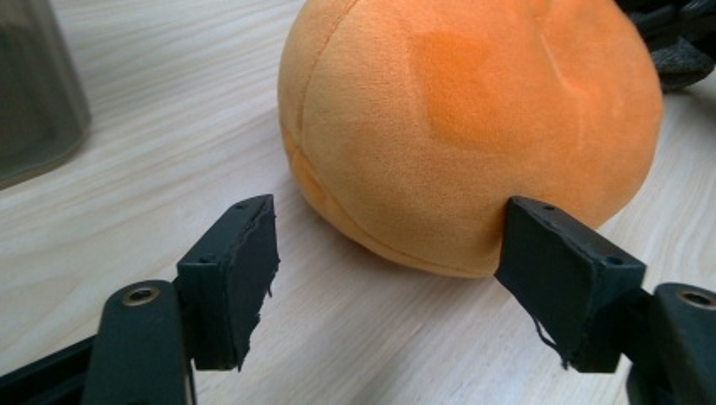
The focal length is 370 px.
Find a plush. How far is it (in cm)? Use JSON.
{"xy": [463, 103], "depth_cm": 10.6}
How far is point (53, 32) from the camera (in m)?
0.132
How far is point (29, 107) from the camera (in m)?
0.127
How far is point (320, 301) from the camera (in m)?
0.137
